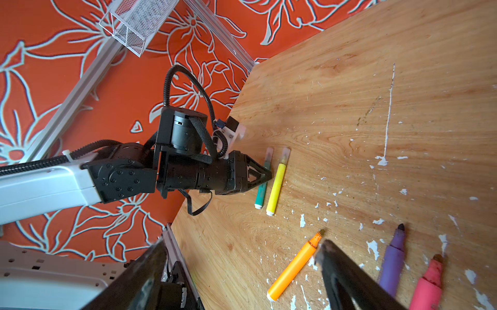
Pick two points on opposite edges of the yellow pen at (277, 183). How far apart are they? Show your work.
True span ~ 13.5 cm
Edge pixels: (269, 215), (287, 147)
Span in pixels = sqrt((287 - 269)**2 + (215 - 147)**2) = 70 px
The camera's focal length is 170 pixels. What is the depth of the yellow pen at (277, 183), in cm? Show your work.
Depth = focal length * true span / span in pixels = 170 * 13.5 / 70 = 32.8 cm
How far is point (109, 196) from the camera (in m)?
0.237
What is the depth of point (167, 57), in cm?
63.3
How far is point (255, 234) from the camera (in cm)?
34.1
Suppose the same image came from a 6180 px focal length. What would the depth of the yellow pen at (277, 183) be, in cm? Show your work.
Depth = focal length * true span / span in pixels = 6180 * 13.5 / 70 = 1191.9 cm
